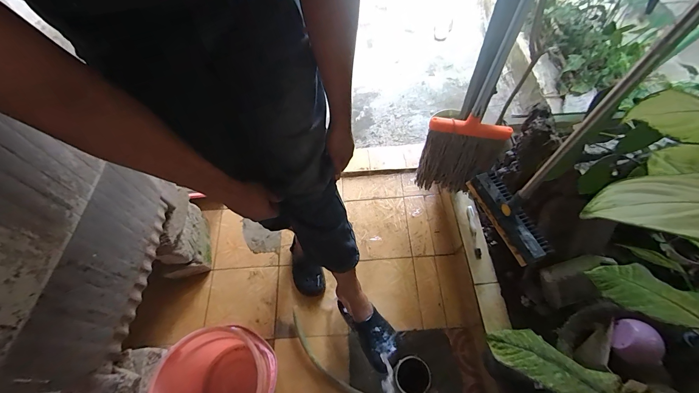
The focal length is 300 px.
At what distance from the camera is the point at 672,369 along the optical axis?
69.7cm

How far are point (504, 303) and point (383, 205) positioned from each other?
53.4 centimetres

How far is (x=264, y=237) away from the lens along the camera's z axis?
1.163m

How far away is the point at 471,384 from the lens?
88.7 centimetres

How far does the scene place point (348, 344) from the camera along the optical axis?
3.223 feet

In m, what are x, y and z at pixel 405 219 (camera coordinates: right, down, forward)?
(0.218, 0.091, 1.182)

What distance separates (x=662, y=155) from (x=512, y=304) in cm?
61.8

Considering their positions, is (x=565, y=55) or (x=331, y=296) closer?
(x=331, y=296)

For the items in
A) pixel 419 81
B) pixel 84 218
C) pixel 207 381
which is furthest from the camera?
pixel 419 81

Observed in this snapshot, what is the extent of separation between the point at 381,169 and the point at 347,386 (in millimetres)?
786

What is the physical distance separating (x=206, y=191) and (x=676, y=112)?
0.655 metres

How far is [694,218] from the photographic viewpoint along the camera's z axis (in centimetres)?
18.7

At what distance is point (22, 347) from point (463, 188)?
1040mm

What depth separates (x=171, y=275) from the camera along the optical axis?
40.41 inches

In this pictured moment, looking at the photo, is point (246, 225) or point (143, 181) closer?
point (143, 181)

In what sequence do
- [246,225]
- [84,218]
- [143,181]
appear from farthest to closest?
[246,225]
[143,181]
[84,218]

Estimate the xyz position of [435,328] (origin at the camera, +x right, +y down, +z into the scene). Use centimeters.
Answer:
(28.0, 43.2, 98.6)

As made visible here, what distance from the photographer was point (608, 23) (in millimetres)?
1292

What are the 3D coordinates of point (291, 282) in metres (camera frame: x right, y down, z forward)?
(-0.210, 0.310, 1.088)

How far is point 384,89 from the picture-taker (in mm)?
1631

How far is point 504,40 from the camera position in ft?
2.032

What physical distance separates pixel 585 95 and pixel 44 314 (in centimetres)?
175.3
